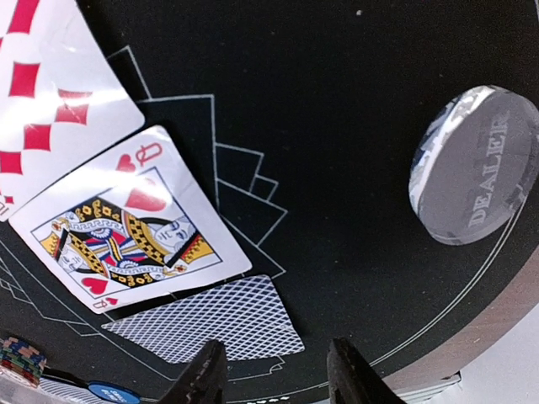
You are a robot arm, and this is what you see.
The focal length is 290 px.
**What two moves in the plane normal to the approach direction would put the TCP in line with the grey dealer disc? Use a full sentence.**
Move 64 mm to the right and 66 mm up to align with the grey dealer disc.

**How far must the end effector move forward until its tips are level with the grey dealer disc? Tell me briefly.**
12 mm forward.

